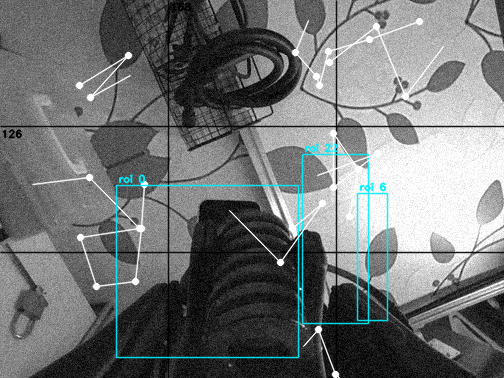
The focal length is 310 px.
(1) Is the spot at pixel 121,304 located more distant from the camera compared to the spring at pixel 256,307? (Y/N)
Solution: Y
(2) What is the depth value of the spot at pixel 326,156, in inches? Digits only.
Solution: 24.4
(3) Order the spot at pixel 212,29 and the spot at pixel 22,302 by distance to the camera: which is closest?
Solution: spot at pixel 22,302
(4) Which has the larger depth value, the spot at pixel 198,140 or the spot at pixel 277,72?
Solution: spot at pixel 198,140
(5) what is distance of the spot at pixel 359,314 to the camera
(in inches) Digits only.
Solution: 2.9
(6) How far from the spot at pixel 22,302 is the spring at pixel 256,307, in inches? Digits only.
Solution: 20.1
